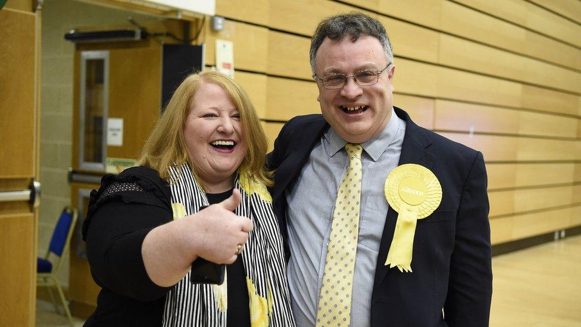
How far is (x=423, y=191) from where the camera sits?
166 cm

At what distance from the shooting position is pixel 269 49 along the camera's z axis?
4.53 meters

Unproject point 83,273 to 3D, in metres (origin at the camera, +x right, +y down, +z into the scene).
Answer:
(-1.71, 0.91, 4.75)

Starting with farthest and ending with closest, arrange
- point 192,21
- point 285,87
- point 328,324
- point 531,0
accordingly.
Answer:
1. point 531,0
2. point 285,87
3. point 192,21
4. point 328,324

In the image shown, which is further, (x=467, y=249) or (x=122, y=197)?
(x=467, y=249)

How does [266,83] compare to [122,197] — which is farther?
[266,83]

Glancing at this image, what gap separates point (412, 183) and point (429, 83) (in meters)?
4.76

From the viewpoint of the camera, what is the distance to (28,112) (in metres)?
3.02

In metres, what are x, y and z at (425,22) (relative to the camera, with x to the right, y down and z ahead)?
(1.43, -1.49, 6.09)

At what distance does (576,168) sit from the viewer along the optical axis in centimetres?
938

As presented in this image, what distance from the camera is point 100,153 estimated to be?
4.57 metres

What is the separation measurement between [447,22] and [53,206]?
4518 millimetres

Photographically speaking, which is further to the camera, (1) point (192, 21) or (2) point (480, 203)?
(1) point (192, 21)

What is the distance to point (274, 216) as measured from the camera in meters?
1.75

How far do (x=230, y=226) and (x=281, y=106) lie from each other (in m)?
3.66

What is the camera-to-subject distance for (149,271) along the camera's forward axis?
3.58 ft

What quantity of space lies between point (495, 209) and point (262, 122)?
160 inches

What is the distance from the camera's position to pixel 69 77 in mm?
5211

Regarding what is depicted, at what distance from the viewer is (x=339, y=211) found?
1729 millimetres

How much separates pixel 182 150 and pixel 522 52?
23.1 ft

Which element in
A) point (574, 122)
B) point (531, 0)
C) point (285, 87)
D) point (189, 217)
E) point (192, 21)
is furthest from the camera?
point (574, 122)

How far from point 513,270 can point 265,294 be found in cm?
564

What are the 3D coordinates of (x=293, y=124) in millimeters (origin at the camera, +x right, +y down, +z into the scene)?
(12, -149, 2186)
